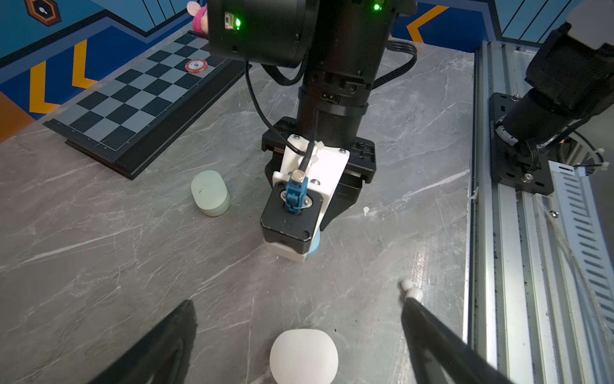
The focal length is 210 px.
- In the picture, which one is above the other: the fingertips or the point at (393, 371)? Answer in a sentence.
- In the picture, the fingertips are above the point at (393, 371).
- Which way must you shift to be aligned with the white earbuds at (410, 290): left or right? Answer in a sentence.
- The white earbuds at (410, 290) lies to the gripper's right.
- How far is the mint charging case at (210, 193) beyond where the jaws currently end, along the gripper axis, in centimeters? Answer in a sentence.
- Along the gripper's pointing direction, the mint charging case at (210, 193) lies ahead of the fingertips by 17.7 centimeters.
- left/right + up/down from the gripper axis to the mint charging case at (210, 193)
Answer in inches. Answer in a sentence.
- To line the gripper up with the mint charging case at (210, 193) in its own frame, it should move 4.2 inches left and 1.5 inches down.
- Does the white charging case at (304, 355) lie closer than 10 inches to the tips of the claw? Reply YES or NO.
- YES
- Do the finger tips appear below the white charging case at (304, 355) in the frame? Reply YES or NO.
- NO.
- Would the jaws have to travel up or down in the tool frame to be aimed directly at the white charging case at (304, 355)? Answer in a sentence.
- To aim directly at the white charging case at (304, 355), the end effector must shift, in its own frame, down.
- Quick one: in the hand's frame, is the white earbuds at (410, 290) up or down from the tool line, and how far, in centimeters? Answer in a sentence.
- For the arm to point straight at the white earbuds at (410, 290), its up/down shift in the gripper frame is 10.1 centimeters down.
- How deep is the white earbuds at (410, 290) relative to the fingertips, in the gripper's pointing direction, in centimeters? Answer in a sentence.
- The fingertips would draw level with the white earbuds at (410, 290) after a forward move of 9.2 centimeters.
